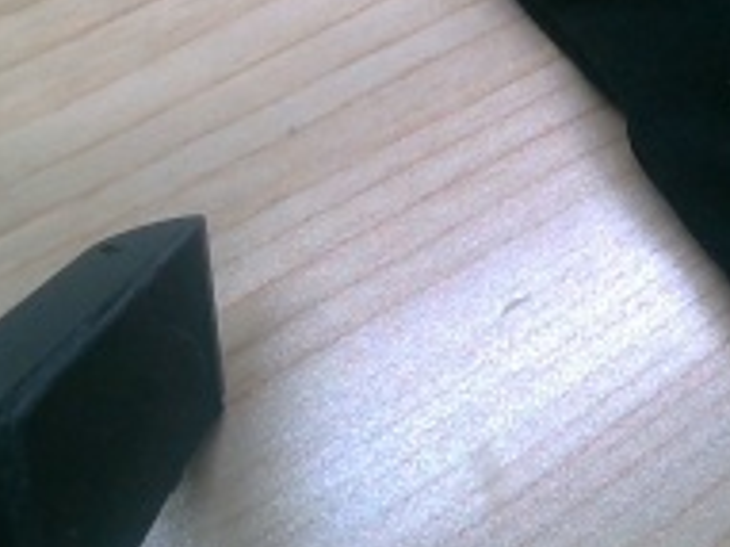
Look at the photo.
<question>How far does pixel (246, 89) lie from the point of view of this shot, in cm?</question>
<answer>12.4 cm</answer>
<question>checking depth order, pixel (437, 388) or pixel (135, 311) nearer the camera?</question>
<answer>pixel (135, 311)</answer>
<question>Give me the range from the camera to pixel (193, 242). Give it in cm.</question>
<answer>8.7 cm</answer>
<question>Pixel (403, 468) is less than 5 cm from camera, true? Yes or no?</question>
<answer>no</answer>
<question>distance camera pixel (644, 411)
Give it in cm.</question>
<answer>9.7 cm</answer>
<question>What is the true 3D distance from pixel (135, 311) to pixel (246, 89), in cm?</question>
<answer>5.6 cm</answer>
